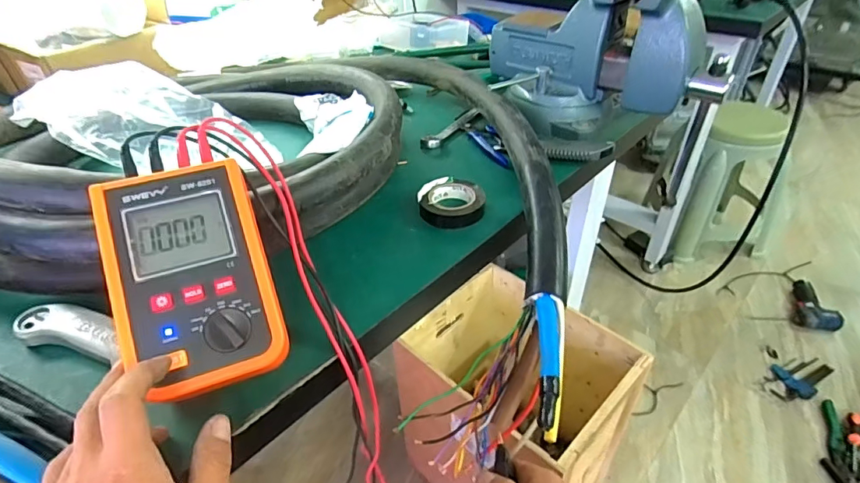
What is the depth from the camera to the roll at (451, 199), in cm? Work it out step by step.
Edges: (417, 202), (486, 202)
Physical span across the view: about 7.6 cm
Span in the image = 486 - 417 = 69 px
Focal length: about 470 px
Depth = focal length * physical span / span in the image = 470 * 7.6 / 69 = 51.8 cm
